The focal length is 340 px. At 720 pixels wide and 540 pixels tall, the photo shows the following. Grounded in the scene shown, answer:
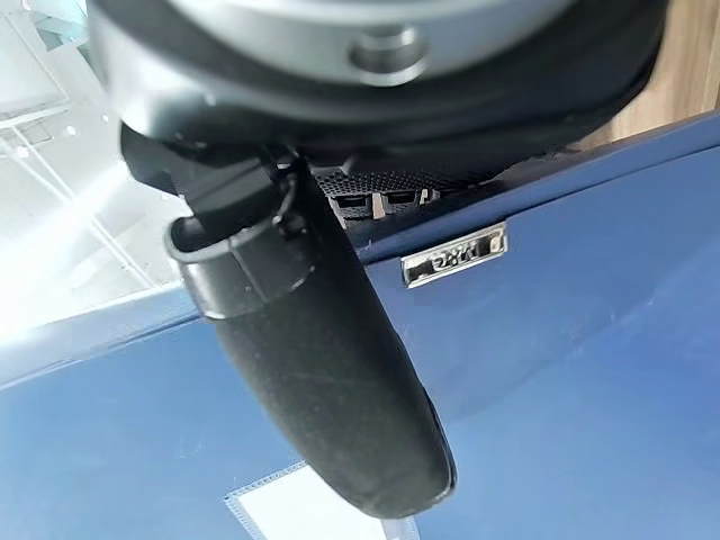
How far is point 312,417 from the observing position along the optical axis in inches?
2.76

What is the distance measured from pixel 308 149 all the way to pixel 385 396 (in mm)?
50

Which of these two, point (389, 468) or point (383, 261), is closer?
point (389, 468)

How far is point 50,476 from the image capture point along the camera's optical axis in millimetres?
136

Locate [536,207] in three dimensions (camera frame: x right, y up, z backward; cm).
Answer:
(5.7, 2.4, -10.9)

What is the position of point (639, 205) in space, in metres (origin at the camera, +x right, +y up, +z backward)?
(0.093, 0.025, -0.112)

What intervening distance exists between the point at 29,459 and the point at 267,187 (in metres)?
0.158

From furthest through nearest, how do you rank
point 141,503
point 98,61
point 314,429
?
point 141,503 → point 314,429 → point 98,61

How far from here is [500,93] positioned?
49mm

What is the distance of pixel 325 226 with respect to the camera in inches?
2.49

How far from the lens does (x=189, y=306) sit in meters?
0.105

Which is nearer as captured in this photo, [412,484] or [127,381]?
[412,484]

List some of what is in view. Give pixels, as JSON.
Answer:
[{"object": "blue cover", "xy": [563, 339]}]

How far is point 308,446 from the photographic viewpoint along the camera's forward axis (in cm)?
7.3

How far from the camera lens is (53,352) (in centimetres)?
10.8

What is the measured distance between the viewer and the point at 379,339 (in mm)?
69

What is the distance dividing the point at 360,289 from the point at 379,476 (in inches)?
1.68
